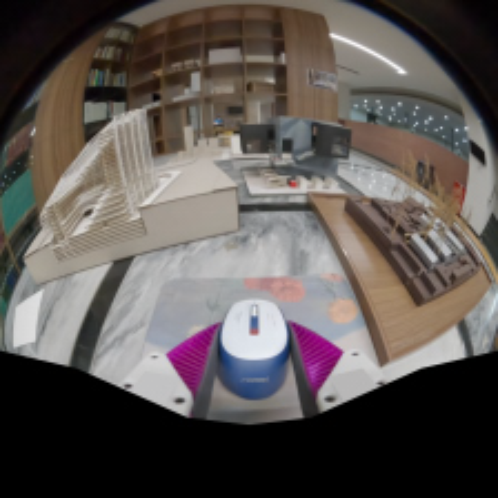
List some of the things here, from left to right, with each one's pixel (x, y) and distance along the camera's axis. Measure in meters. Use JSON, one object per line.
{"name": "white architectural model", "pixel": [187, 154], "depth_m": 1.142}
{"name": "black computer monitor", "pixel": [254, 138], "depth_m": 0.522}
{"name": "white architectural model", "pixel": [259, 181], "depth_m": 0.580}
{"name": "black computer monitor", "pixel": [330, 141], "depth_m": 0.423}

